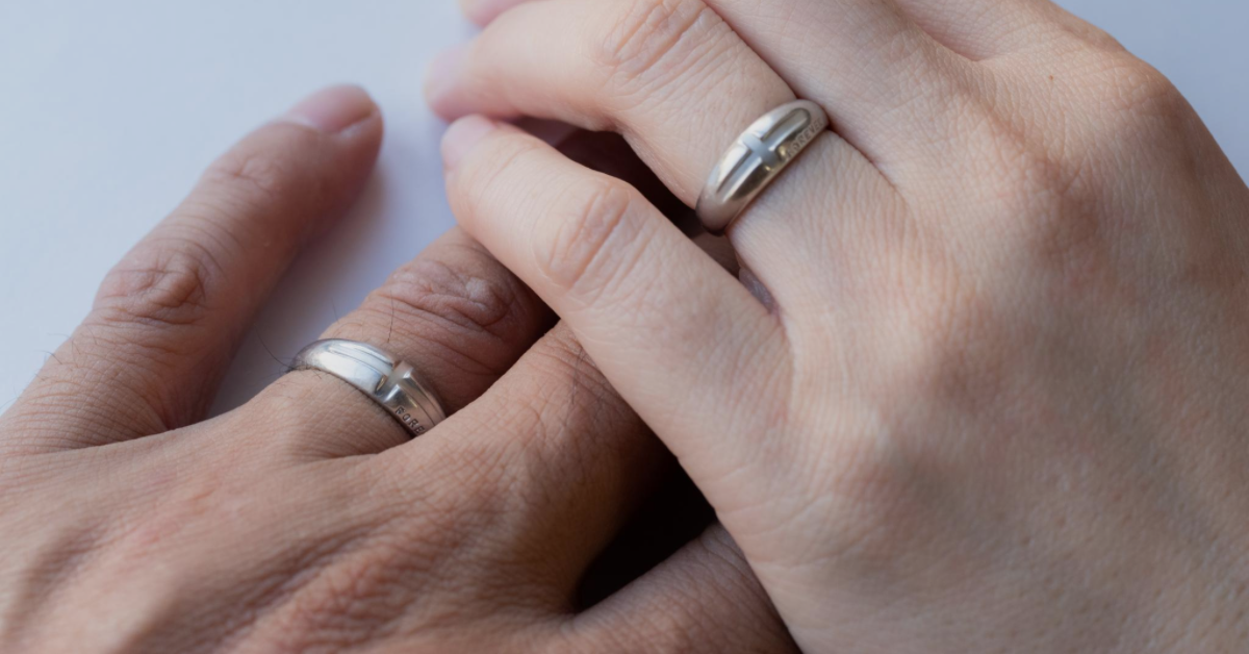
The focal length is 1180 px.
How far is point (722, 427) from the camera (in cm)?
13.4
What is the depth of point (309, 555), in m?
0.138
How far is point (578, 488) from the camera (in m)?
0.148
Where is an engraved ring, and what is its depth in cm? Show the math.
Location: (376, 380)
Edges: (311, 344), (444, 418)
Apparent size = √((444 − 311)² + (418 − 344)²) = 152 px
True size ≈ 2.0 cm
Distance = focal length × true size ÷ apparent size = 1180 × 2.0 ÷ 152 = 15.5 cm
